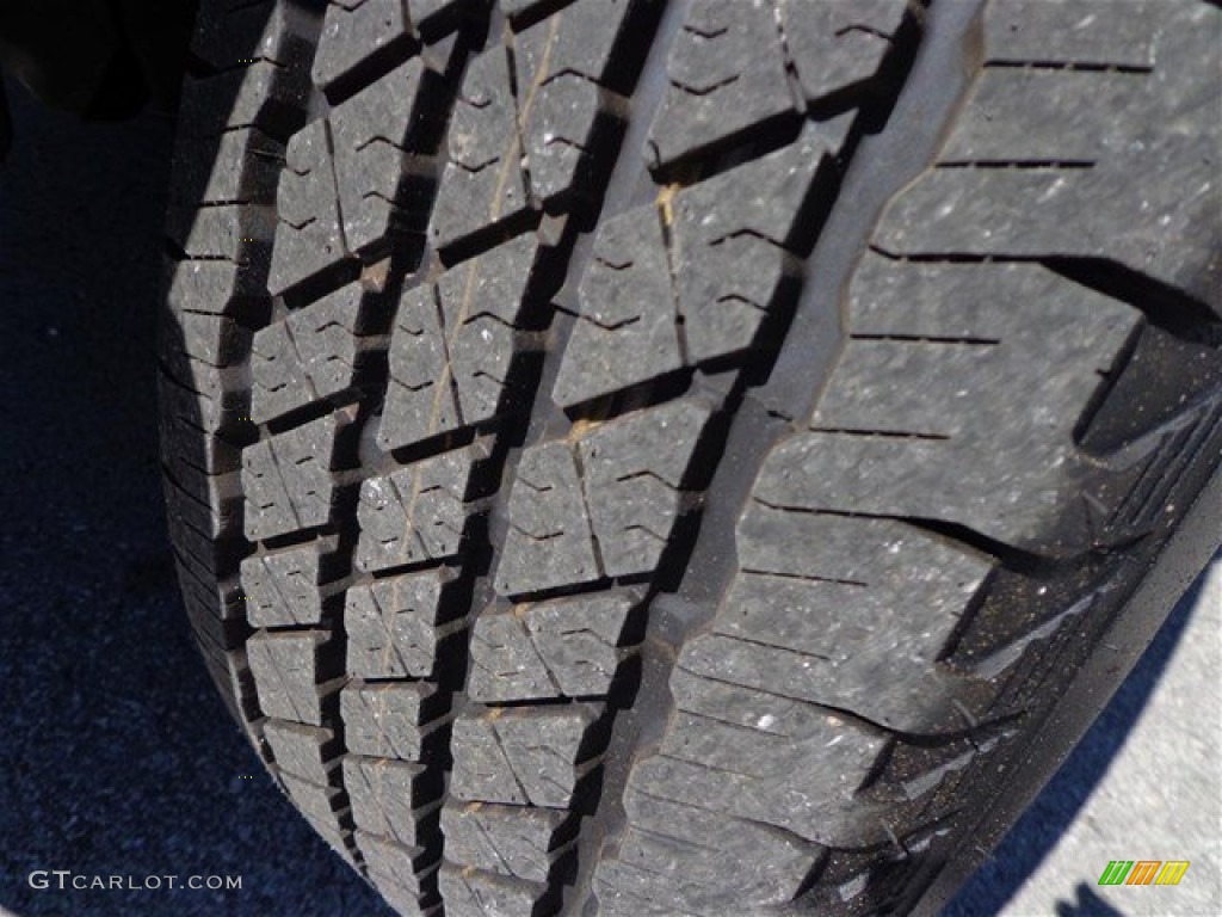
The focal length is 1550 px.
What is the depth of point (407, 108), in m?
0.259
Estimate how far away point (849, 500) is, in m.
0.235
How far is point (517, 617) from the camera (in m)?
0.274
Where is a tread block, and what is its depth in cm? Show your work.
Pixel: (961, 406)
Edge pixels: (766, 502), (1136, 321)
Span in pixels = √((1136 − 766)² + (502 − 321)²) = 412 px
Real span ≈ 6.0 cm
Distance from the camera = focal length × real span ÷ span in pixels = 1550 × 6.0 ÷ 412 = 22.6 cm
